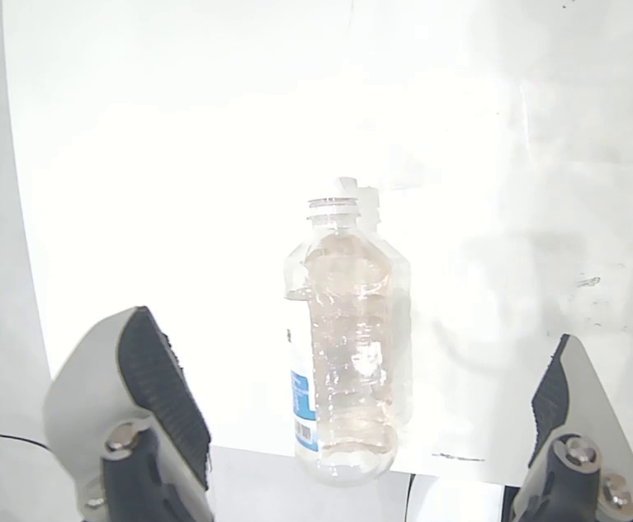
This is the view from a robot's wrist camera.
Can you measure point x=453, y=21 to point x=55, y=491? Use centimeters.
166.9
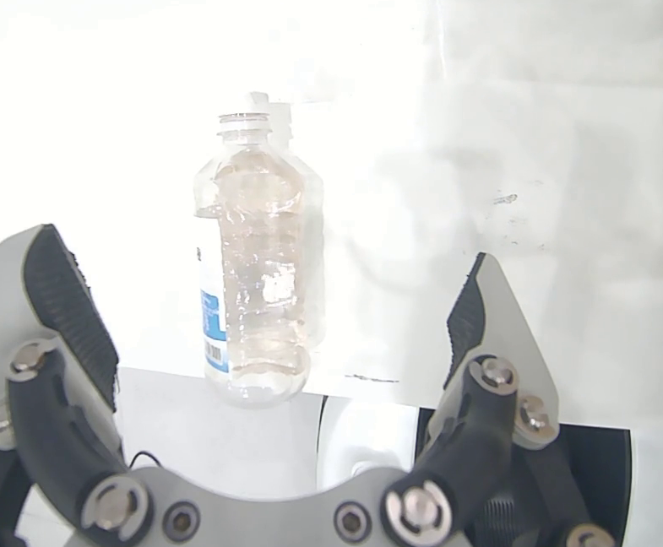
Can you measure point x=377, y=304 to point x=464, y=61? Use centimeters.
15.7
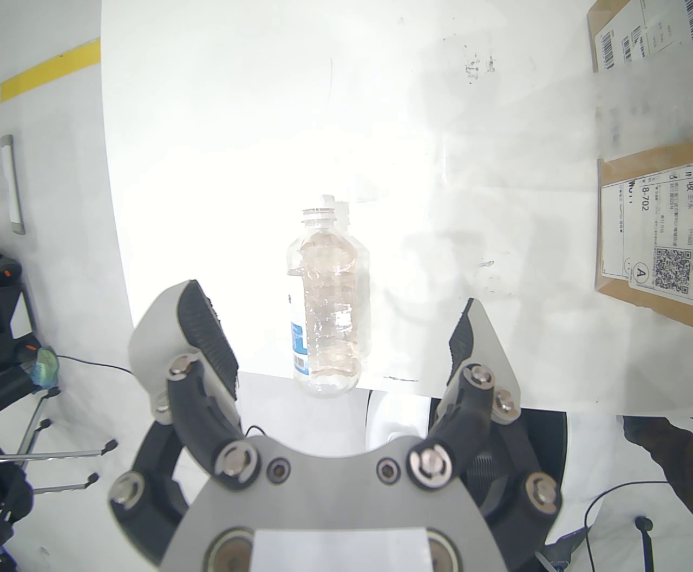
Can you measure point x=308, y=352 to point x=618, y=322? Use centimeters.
29.0
